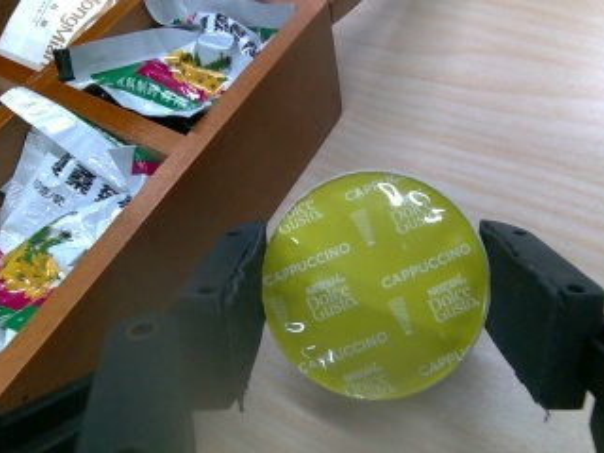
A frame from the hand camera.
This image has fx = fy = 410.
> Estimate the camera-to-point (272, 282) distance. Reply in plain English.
From the lens, point (272, 282) is about 89 mm away.
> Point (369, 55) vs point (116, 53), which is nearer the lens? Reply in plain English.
Between point (116, 53) and point (369, 55), the nearer to the camera turns out to be point (116, 53).
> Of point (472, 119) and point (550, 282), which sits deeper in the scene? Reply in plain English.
Out of point (472, 119) and point (550, 282), the one further from the camera is point (472, 119).
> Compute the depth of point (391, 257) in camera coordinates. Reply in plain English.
The depth of point (391, 257) is 84 mm.
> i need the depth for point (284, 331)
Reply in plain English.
Point (284, 331) is at a depth of 88 mm.
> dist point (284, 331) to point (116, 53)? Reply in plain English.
Straight-line distance, point (284, 331) to point (116, 53): 111 mm.
